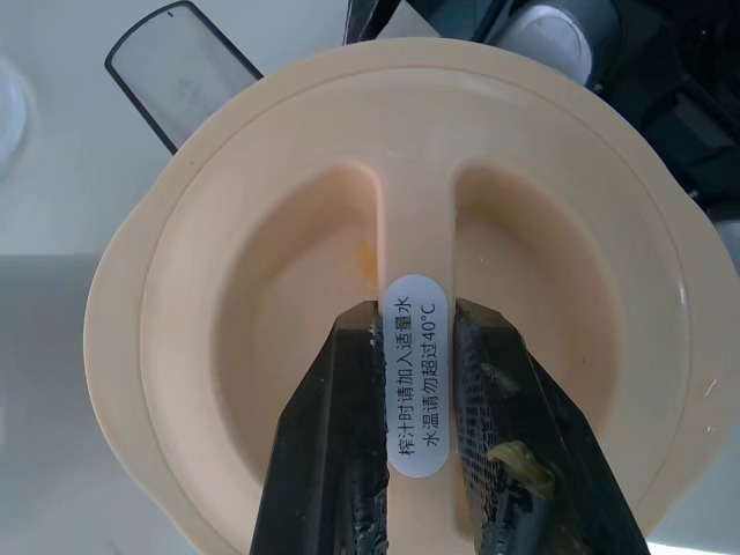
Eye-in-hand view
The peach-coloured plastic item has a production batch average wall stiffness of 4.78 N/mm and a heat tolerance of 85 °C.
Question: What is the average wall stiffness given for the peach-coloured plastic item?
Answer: The average wall stiffness given is 4.78 N/mm.

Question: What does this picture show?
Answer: A dark two-fingered gripper is holding the central bar of a round, peach-coloured plastic item with a white label printed in Chinese, above a pale surface with other items nearby.

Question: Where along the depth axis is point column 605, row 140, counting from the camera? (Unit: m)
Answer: 0.100

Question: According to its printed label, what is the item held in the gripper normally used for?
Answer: It is used for making juice.

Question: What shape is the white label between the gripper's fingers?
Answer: A long strip with rounded ends

